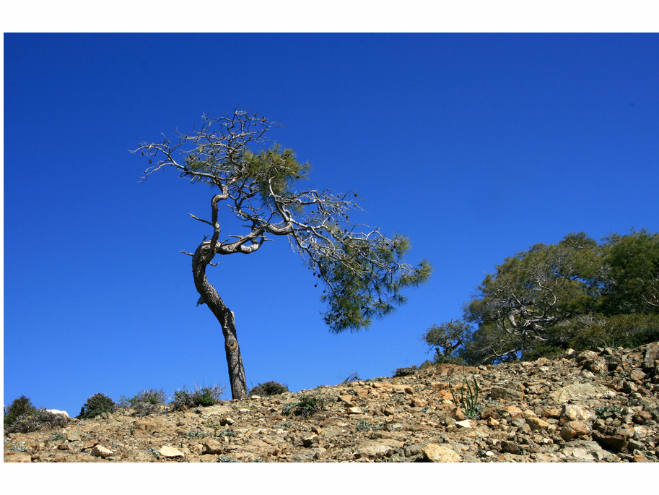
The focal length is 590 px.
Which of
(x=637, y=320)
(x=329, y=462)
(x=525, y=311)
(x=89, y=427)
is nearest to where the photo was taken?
(x=329, y=462)

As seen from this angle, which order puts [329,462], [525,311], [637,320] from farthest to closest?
[525,311] → [637,320] → [329,462]

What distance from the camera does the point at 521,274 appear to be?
23774 millimetres

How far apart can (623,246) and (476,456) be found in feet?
47.6

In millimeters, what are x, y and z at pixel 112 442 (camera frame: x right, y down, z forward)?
(-3233, 2900, 8838)

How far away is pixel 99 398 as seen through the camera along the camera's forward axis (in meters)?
12.2

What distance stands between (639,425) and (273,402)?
6.14 metres

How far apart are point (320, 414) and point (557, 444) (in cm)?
380

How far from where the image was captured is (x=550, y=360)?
43.6ft

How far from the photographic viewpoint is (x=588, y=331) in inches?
632

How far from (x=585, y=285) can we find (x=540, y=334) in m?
3.14

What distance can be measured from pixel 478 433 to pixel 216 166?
8757 millimetres

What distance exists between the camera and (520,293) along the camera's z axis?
74.5ft

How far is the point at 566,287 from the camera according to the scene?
23566mm

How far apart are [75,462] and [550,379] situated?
26.8 feet

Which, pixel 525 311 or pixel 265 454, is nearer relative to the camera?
pixel 265 454

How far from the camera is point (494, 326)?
931 inches

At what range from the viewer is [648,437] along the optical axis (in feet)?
26.1

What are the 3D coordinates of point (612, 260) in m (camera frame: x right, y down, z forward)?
(9.58, 0.44, 20.07)

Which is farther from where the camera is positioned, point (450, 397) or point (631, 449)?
point (450, 397)

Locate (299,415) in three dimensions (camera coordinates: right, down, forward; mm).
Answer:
(-504, 2851, 10103)

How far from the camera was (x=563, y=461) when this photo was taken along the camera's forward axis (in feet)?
24.4

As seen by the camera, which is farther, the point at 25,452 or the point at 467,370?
the point at 467,370
